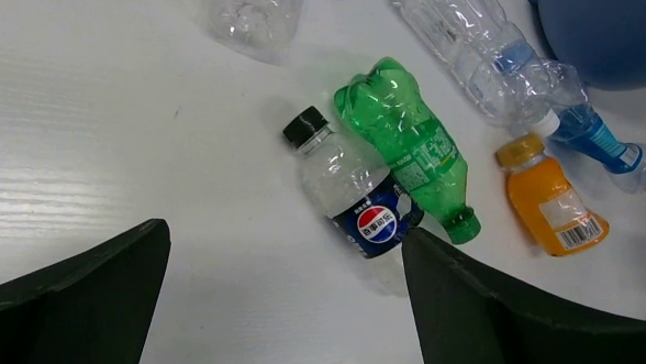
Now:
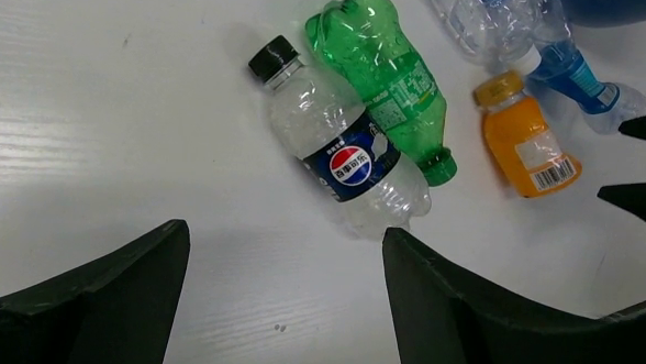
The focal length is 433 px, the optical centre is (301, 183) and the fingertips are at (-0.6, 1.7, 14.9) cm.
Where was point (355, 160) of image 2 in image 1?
[381, 218]
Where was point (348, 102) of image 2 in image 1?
[374, 165]
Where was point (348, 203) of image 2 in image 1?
[376, 259]
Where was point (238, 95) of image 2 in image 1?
[273, 159]
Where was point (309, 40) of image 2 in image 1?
[337, 109]
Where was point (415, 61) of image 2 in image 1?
[436, 127]
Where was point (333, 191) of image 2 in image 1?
[360, 248]
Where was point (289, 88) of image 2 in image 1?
[319, 153]
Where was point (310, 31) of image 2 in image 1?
[338, 101]
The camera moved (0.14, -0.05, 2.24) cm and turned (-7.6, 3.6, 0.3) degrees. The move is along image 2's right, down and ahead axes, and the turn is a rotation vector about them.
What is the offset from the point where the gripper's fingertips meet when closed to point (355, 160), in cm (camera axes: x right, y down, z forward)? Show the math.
Match in image 1: (381, 218)
Lens distortion: small
Without the rotation = (381, 218) rotated by (7.6, -3.6, -0.3) degrees = (353, 160)
Shift in x = 353 - 355 = -2 px, too small to triangulate
Depth by eye ≈ 26.9 cm
Right of the camera = (x - centre x) × depth / focal length = (355 - 301) × 26.9 / 433 = 3.4 cm
Down from the camera = (y - centre y) × depth / focal length = (160 - 183) × 26.9 / 433 = -1.4 cm
Offset = (right, down, depth) - fingertips = (3.4, -1.4, 26.9) - (-0.6, 1.7, 14.9) = (4.0, -3.1, 12.0) cm
Between the fingers? no
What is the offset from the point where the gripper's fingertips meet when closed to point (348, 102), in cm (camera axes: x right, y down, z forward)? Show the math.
Match in image 1: (374, 165)
Lens distortion: small
Without the rotation = (374, 165) rotated by (7.6, -3.6, -0.3) degrees = (347, 107)
Shift in y = 107 - 102 = 5 px, too small to triangulate
Depth by eye ≈ 27.2 cm
Right of the camera = (x - centre x) × depth / focal length = (348 - 301) × 27.2 / 433 = 3.0 cm
Down from the camera = (y - centre y) × depth / focal length = (102 - 183) × 27.2 / 433 = -5.1 cm
Offset = (right, down, depth) - fingertips = (3.0, -5.1, 27.2) - (-0.6, 1.7, 14.9) = (3.6, -6.8, 12.3) cm
Between the fingers? no
